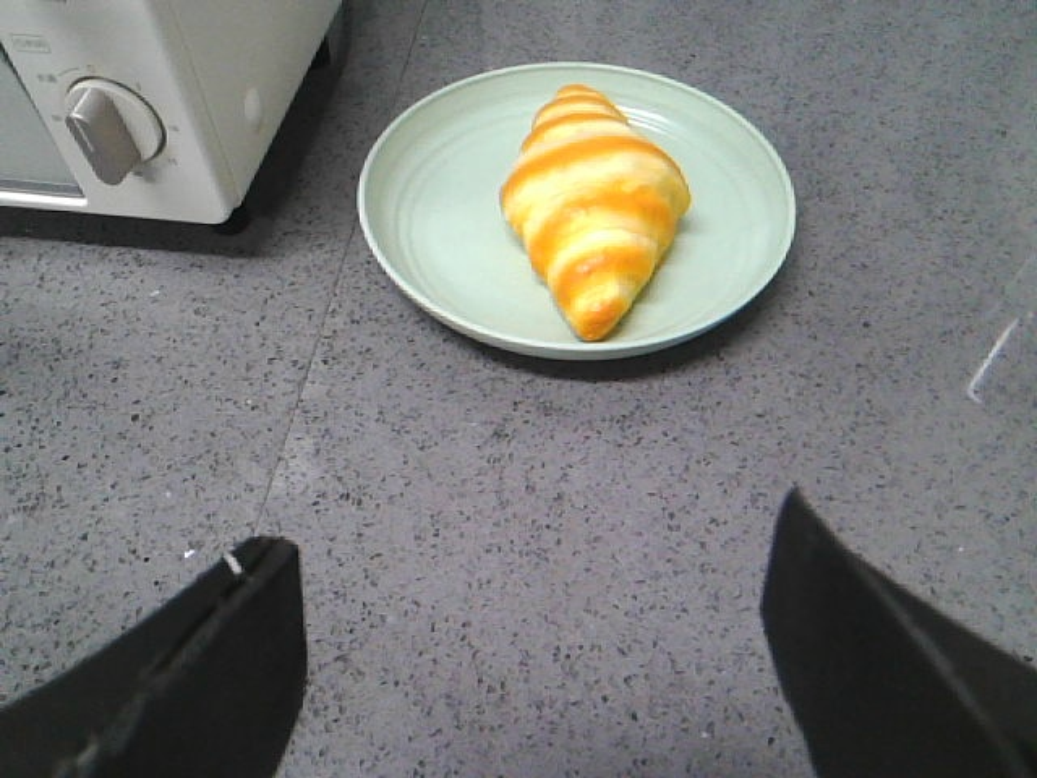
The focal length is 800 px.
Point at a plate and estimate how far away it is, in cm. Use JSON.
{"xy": [438, 234], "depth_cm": 37.8}
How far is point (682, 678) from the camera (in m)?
0.257
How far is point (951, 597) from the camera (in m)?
0.273
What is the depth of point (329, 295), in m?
0.360
